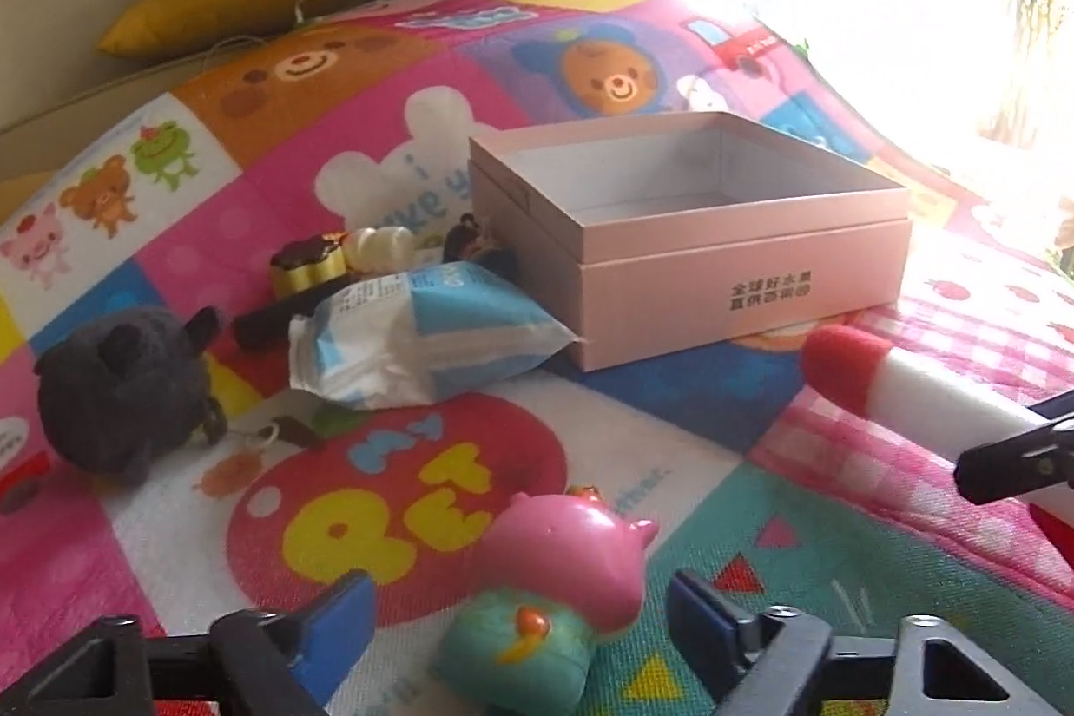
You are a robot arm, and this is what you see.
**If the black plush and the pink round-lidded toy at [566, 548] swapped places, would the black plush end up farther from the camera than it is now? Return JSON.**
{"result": "no"}

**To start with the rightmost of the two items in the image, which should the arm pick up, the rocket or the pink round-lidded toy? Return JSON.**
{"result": "the rocket"}

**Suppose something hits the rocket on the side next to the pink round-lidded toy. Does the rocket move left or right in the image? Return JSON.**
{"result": "right"}

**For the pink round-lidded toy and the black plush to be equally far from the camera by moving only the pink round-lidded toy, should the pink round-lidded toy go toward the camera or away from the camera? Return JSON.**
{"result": "away from the camera"}

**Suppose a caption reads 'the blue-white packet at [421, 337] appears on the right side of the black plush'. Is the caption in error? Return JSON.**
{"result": "no"}

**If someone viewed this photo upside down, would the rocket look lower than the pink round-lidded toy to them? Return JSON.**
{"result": "yes"}

